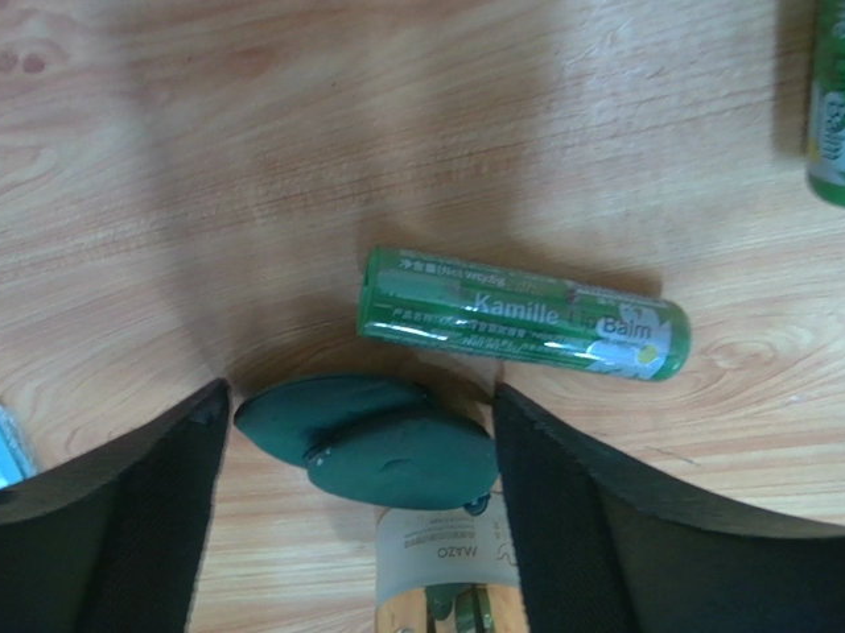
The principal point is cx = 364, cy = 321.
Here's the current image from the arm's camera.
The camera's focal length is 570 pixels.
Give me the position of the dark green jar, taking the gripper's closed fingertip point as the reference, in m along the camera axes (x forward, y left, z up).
(-0.007, -0.002, -0.012)
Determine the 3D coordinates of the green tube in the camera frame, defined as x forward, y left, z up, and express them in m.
(0.111, -0.031, 0.001)
